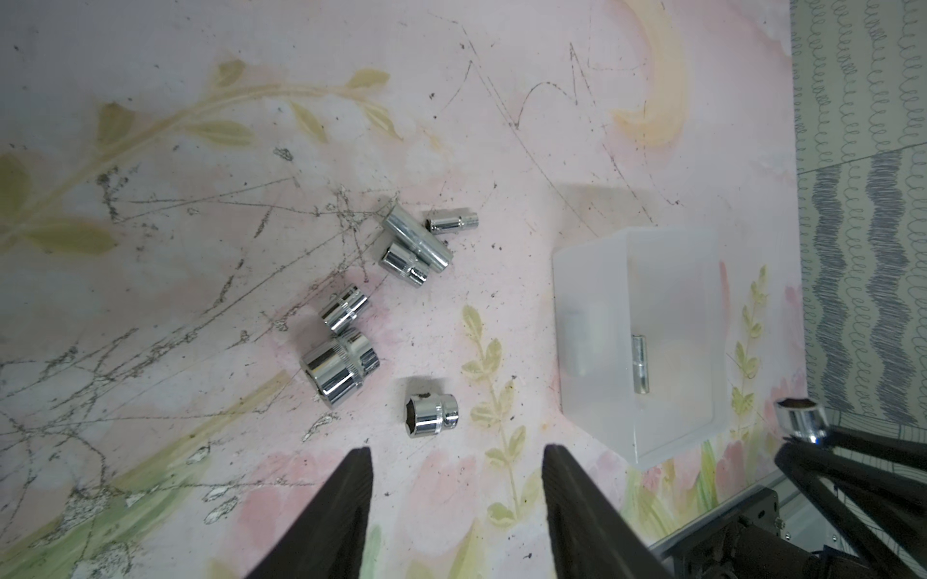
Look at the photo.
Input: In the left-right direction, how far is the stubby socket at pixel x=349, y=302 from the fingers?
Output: 61 mm left, approximately.
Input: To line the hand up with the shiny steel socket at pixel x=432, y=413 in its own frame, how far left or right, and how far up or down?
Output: It's 14 mm left and 67 mm down in the gripper's frame.
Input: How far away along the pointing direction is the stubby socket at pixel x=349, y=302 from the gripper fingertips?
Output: Around 97 mm to go.
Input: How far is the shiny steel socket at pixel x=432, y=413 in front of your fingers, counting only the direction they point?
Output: 80 mm in the pointing direction.
